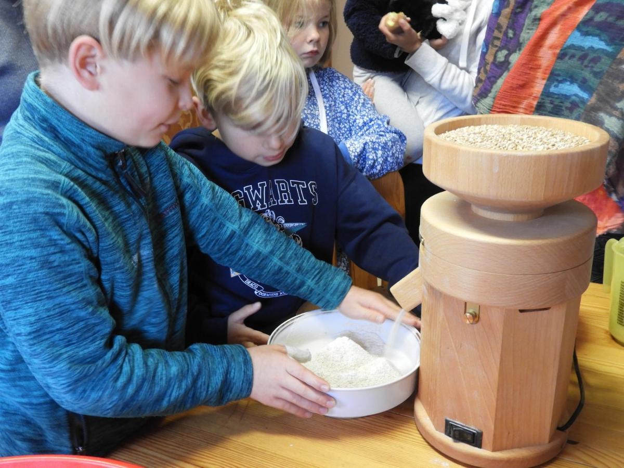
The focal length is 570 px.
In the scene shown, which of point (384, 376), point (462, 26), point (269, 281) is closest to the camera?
point (384, 376)

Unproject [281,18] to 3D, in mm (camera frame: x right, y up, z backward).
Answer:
(-68, 471, -1247)

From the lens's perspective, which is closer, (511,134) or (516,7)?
(511,134)

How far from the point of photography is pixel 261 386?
2.43 ft

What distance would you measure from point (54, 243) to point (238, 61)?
46 cm

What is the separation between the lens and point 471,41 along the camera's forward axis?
189cm

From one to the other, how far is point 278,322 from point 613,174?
839 mm

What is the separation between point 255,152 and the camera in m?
1.02

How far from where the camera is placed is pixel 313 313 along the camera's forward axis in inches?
37.0

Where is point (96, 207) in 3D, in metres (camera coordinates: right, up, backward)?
(-0.25, 0.03, -0.67)

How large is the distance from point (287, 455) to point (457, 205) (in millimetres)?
370

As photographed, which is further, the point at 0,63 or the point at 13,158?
the point at 0,63

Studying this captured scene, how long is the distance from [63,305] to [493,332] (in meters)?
0.46

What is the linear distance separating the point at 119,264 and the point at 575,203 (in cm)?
55

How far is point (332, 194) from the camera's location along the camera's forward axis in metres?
1.15

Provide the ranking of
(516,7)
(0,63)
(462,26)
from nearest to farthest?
(0,63)
(516,7)
(462,26)

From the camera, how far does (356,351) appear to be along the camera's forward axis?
2.83 feet

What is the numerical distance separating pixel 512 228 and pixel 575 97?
947 millimetres

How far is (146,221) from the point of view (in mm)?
749

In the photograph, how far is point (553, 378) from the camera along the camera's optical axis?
0.65 meters

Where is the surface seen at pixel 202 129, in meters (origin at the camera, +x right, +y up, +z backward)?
(-0.21, 0.20, -1.08)

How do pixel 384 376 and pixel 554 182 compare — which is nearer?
pixel 554 182

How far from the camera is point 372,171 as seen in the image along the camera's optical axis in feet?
4.61
